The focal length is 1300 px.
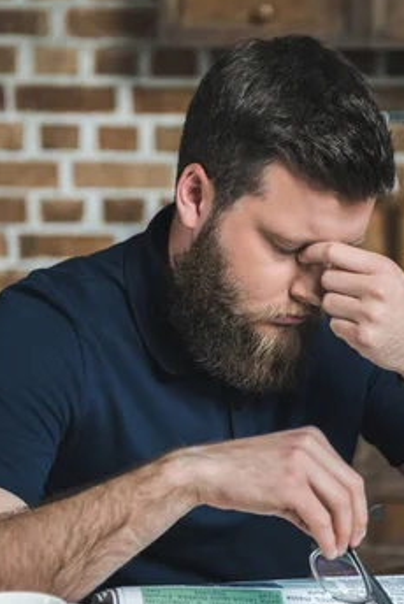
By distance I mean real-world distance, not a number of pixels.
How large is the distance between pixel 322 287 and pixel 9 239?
5.95ft

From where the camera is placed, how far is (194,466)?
1240 millimetres

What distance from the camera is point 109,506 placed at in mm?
1251

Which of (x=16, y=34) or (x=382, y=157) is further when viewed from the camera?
(x=16, y=34)

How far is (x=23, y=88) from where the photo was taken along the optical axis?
3.18 meters

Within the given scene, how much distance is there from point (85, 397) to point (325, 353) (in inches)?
13.8

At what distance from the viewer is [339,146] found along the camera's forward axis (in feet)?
4.81

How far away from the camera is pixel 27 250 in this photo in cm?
321

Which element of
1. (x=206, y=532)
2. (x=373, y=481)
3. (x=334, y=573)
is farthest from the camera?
(x=373, y=481)

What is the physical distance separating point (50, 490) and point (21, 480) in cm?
23

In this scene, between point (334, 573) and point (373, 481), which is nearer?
point (334, 573)

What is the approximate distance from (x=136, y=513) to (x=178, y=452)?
0.07 metres

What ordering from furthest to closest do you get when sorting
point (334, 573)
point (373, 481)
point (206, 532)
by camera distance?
point (373, 481)
point (206, 532)
point (334, 573)

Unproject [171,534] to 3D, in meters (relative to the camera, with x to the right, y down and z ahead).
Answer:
(-0.04, 0.27, 1.53)

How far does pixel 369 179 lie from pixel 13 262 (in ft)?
6.03

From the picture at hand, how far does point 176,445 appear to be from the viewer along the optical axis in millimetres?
1581

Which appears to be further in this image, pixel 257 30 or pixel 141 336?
pixel 257 30

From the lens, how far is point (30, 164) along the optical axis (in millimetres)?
3186

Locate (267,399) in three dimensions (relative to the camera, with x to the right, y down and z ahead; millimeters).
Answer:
(82, 122, 1622)

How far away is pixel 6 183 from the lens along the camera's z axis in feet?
10.5

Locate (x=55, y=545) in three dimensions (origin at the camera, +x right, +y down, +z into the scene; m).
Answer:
(-0.14, 0.23, 1.24)

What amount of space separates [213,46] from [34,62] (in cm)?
48

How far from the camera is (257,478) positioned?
1213 mm
